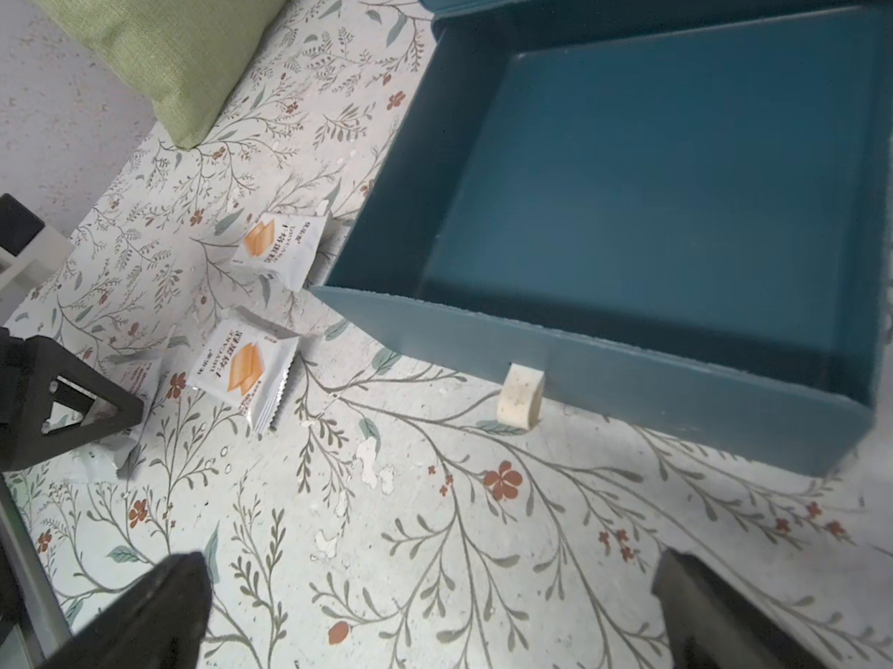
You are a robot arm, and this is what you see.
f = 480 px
Input: Where does the white packet at x=247, y=359 sit laterally compared with the fingertips? Measure in m. A rough figure will do.
Output: Estimate: 0.11 metres to the left.
Input: Suppose you drive the end effector forward by 0.1 metres. Would you still come up short of the white packet at x=247, y=359?
Output: yes
